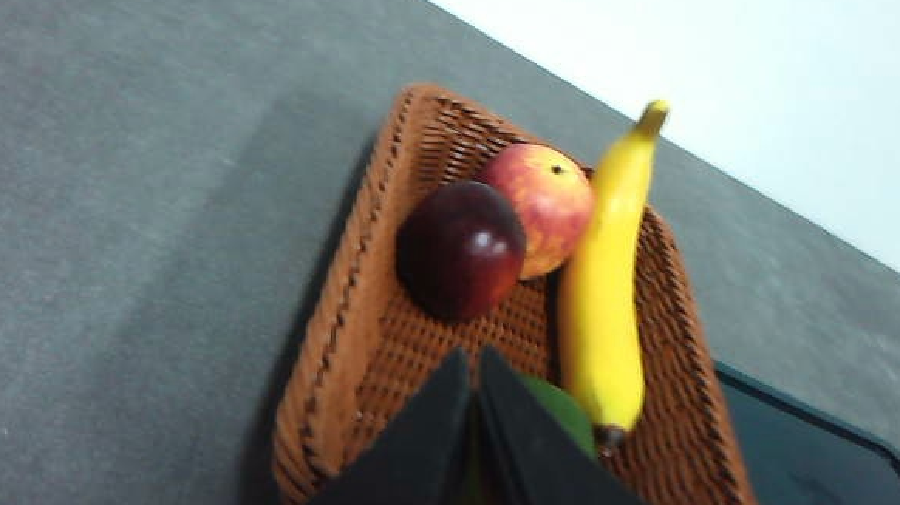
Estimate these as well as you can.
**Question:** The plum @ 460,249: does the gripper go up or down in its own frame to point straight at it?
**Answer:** Down.

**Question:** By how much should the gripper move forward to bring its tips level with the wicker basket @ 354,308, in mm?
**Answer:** 117 millimeters.

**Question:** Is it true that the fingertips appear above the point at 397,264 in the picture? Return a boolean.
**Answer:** False.

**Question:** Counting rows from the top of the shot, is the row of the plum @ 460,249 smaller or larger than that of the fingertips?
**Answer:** Smaller.

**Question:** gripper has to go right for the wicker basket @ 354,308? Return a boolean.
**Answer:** False

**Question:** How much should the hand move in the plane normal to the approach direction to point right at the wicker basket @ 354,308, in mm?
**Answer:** 44 millimeters left and 54 millimeters down.

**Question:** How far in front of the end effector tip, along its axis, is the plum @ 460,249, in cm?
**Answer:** 18.8 centimeters.

